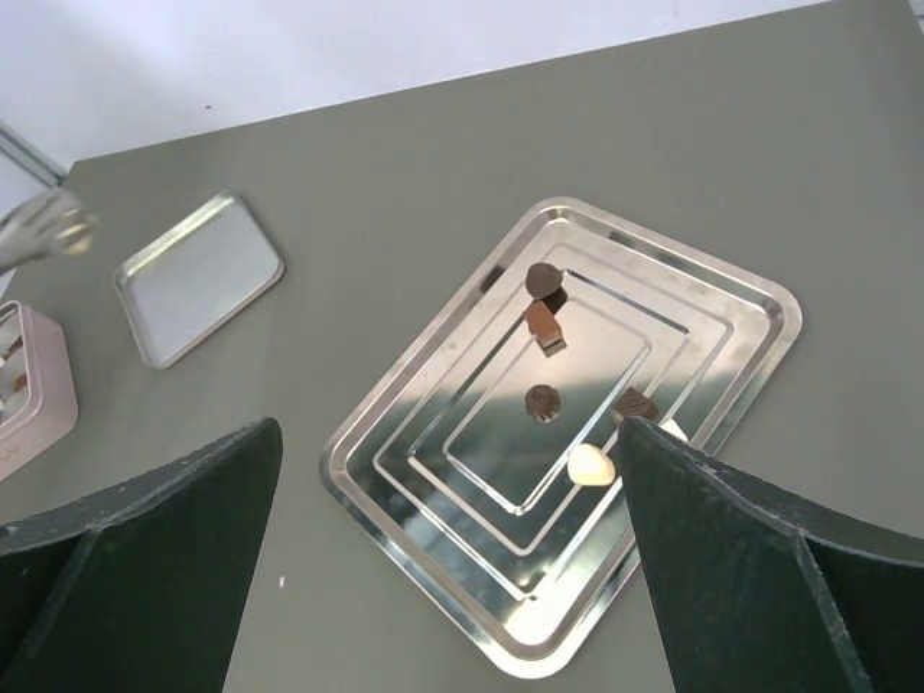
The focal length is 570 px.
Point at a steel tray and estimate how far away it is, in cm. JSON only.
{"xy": [441, 462], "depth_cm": 46.3}
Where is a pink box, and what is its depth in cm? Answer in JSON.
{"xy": [46, 417], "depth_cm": 58.3}
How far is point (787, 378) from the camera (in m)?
0.411
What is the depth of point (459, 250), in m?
0.563
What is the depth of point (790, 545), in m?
0.074
